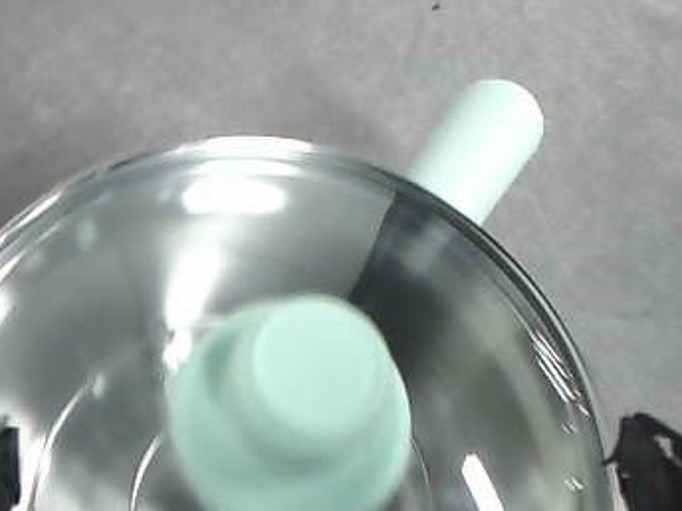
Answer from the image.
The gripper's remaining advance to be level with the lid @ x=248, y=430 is 1.5 in.
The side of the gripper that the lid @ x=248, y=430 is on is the left.
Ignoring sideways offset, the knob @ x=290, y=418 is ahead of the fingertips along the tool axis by 1.4 in.
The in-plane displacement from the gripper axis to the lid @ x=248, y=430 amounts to 0.6 in left and 0.9 in down.
